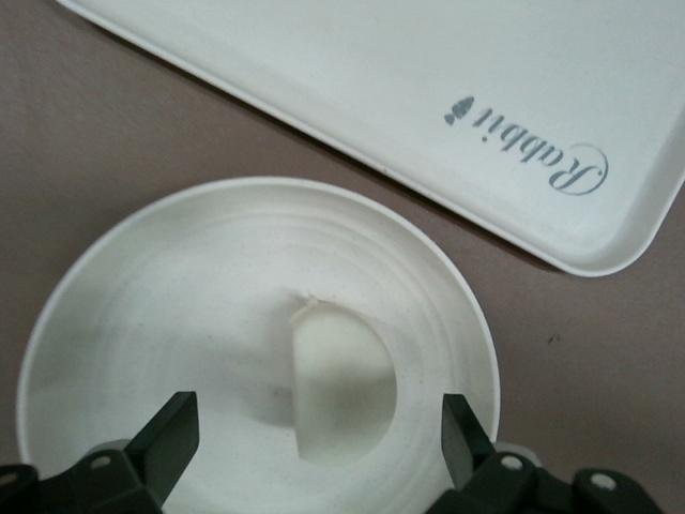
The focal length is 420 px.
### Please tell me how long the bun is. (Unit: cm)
6.6 centimeters

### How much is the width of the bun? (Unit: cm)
4.5 centimeters

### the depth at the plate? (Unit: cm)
17.7 centimeters

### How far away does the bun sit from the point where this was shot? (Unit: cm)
17.1 centimeters

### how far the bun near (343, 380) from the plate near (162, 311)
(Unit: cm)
8.3 centimeters

